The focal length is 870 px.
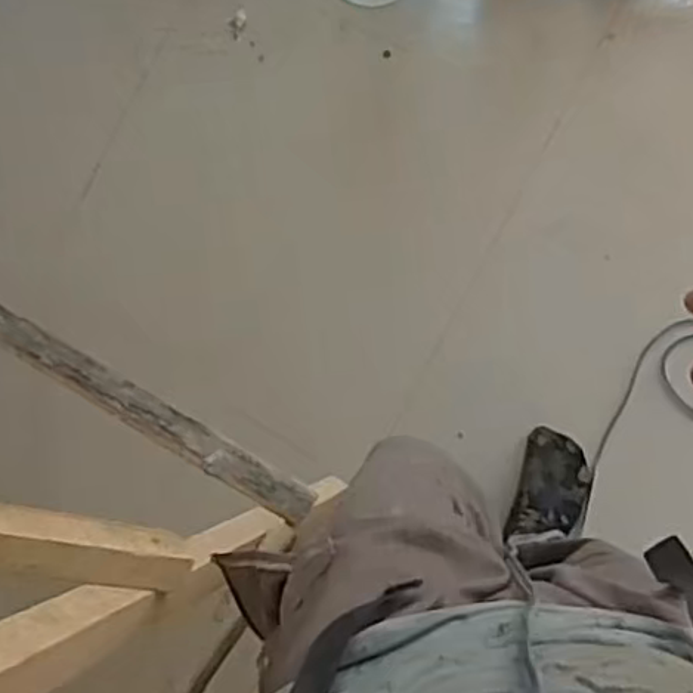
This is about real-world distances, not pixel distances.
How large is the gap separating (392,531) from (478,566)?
0.062 metres

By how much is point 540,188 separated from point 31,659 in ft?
3.129

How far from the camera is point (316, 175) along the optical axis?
133.8 centimetres

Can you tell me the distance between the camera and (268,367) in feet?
4.454

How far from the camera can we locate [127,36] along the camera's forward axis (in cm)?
136.7

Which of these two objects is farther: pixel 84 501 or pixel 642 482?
pixel 84 501

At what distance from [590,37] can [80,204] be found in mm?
813

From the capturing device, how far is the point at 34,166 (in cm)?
137.7

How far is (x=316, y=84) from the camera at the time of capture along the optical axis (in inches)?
52.07

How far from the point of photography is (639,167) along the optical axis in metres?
1.261

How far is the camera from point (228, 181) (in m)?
1.367

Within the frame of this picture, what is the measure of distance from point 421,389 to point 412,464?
0.569 m

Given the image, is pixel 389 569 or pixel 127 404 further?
pixel 127 404

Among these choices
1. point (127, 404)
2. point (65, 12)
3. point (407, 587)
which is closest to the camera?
point (407, 587)

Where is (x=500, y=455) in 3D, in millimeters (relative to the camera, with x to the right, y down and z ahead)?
(220, 157, 1274)

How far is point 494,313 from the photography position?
1281 millimetres

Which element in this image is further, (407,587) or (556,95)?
(556,95)

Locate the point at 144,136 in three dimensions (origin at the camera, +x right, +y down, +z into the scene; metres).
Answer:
(-0.323, -0.334, 1.368)

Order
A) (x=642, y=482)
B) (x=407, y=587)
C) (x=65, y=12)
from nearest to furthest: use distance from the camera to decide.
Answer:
(x=407, y=587), (x=642, y=482), (x=65, y=12)

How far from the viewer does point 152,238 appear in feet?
4.517

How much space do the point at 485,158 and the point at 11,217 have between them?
74.8 cm

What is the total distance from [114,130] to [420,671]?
1168 millimetres

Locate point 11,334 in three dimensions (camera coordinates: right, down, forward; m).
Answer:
(-0.415, -0.015, 1.058)
